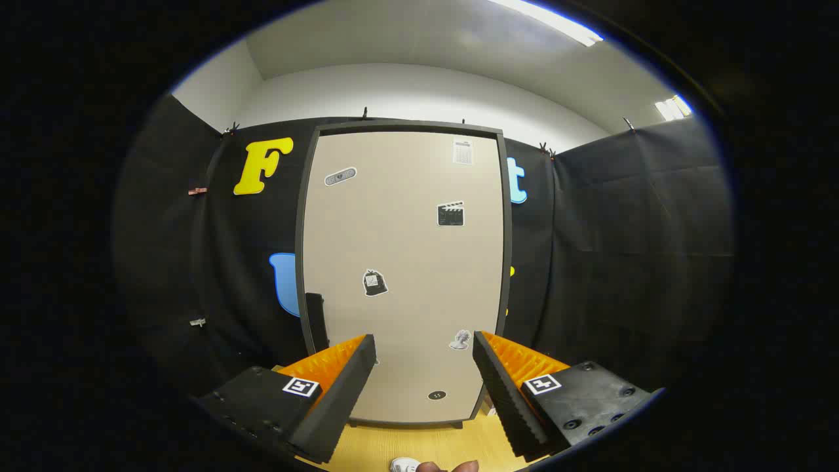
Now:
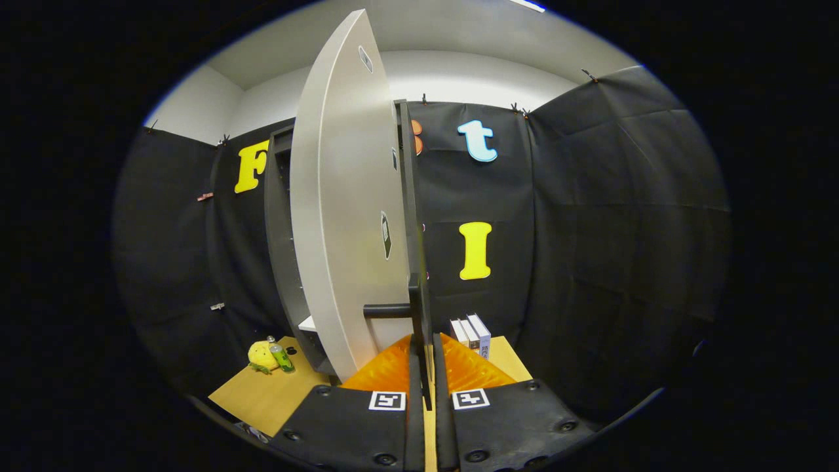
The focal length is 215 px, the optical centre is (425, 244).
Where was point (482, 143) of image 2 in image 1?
[515, 183]
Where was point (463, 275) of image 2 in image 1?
hidden
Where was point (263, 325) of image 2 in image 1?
[251, 349]
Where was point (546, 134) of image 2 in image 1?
[571, 179]
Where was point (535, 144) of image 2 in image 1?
[559, 188]
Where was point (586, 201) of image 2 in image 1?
[605, 249]
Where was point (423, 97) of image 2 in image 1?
[463, 127]
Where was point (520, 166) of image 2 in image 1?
[543, 209]
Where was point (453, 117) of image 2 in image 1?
hidden
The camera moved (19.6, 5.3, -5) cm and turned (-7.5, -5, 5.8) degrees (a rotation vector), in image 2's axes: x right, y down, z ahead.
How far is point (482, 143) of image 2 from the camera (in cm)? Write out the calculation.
Same point in image 1: (515, 183)
Lens distortion: too large to triangulate
Estimated depth ~ 91.2 cm
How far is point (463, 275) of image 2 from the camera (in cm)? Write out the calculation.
Same point in image 1: hidden, so can't triangulate
Estimated depth ~ 98.6 cm
